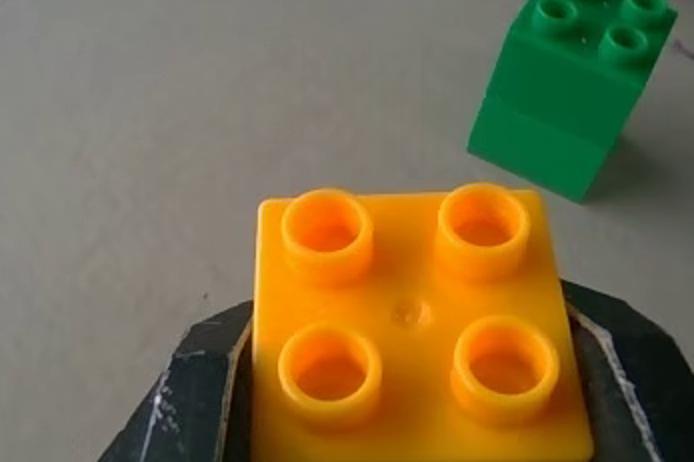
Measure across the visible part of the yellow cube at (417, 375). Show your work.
Actual size ≈ 3.2 cm
Edge pixels: (255, 382), (577, 370)
Size in the image = √((577 - 255)² + (382 - 370)²) = 322 px
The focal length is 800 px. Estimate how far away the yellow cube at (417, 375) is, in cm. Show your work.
Depth = focal length · actual size / size in the image = 800 · 3.2 / 322 = 8.0 cm
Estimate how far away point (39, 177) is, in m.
0.179
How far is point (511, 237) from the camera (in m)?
0.089
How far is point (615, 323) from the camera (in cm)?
8.0
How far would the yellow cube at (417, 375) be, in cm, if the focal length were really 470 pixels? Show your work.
Depth = focal length · actual size / size in the image = 470 · 3.2 / 322 = 4.7 cm
